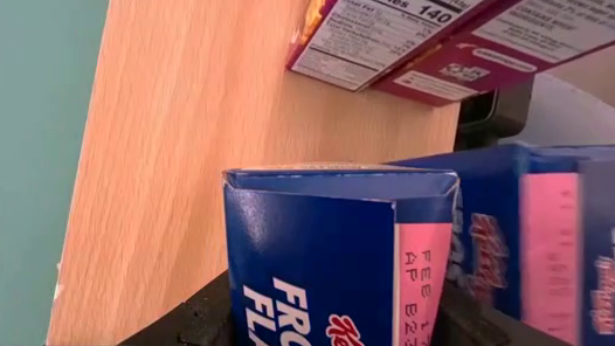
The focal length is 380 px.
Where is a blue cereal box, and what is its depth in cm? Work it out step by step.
Location: (339, 232)
Edge pixels: (232, 288), (441, 288)
Size in the image = 441 - 232 = 209 px
Physical size ≈ 3.6 cm
Distance from the camera = focal length * physical size / size in the image = 380 * 3.6 / 209 = 6.5 cm
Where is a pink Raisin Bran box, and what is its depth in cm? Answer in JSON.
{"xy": [543, 27], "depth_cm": 11.6}
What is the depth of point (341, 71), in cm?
17.8
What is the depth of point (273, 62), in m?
0.197
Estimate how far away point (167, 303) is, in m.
0.187
